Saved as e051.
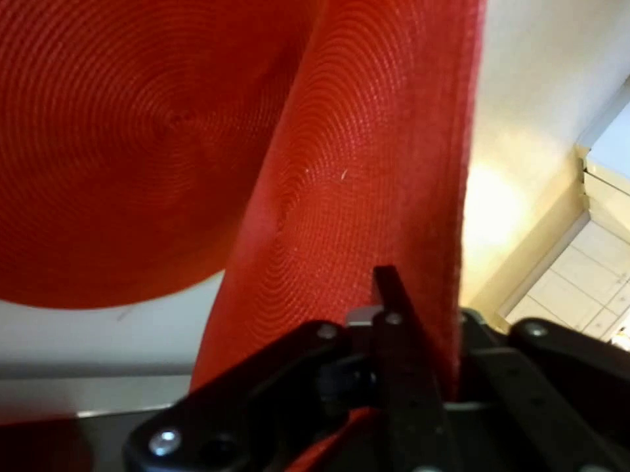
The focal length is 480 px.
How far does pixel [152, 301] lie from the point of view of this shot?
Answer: 46 cm.
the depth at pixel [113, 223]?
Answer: 37 cm.
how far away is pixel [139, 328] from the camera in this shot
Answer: 47 cm.
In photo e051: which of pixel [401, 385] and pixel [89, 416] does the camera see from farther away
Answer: Pixel [89, 416].
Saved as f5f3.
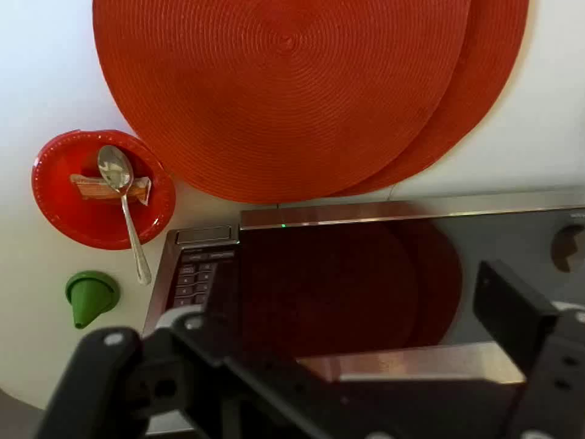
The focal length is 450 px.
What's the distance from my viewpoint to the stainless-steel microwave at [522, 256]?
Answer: 50 cm.
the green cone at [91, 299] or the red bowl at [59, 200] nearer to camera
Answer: The red bowl.
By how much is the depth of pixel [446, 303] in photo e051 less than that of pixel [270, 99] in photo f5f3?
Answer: 36 cm.
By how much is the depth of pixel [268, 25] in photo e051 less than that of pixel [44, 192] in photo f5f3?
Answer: 13 cm.
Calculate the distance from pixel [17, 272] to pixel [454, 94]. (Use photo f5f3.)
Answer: 59 cm.
